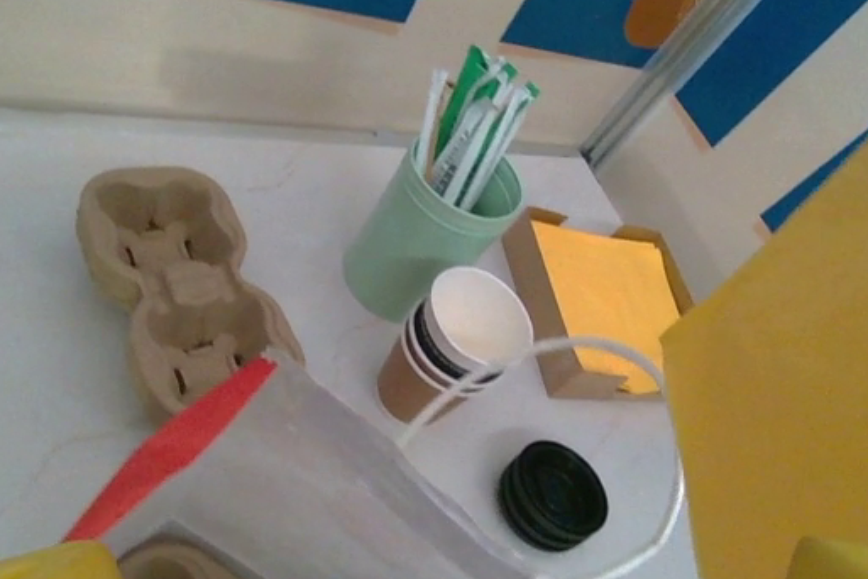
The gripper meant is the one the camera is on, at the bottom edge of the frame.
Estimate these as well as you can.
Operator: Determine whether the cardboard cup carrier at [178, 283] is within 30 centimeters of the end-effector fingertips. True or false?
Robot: false
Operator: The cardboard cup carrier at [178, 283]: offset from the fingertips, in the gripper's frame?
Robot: left: 18.5 centimeters, then down: 10.0 centimeters, then forward: 35.4 centimeters
